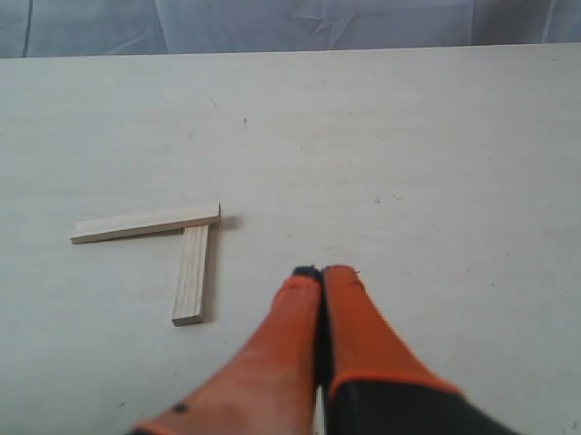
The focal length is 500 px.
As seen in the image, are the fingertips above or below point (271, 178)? Below
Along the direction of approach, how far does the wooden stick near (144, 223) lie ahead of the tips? 25.0 cm
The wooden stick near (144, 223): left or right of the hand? Left
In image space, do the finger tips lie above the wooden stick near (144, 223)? No
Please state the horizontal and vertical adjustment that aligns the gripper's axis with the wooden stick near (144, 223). 13.6 cm to the left / 10.2 cm down
